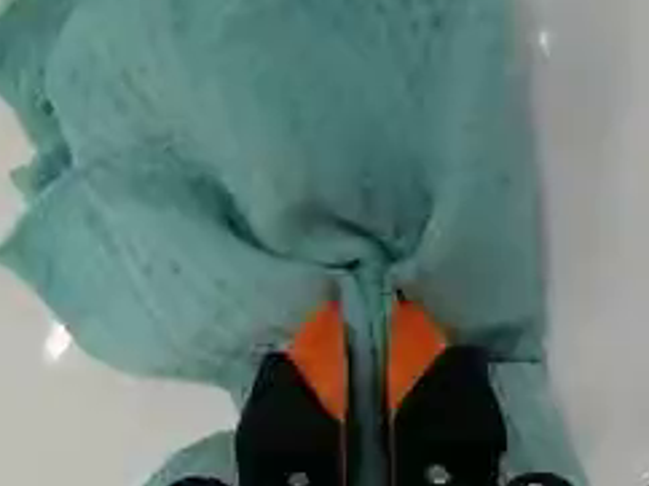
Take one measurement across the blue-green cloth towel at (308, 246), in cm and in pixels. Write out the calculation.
Physical span ≈ 15.0 cm
Opposite edges: (38, 294), (537, 207)
Span in pixels = √((537 − 38)² + (294 − 207)²) = 507 px
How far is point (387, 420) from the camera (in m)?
0.133
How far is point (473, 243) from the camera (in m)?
0.162
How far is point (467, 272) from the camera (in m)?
0.162
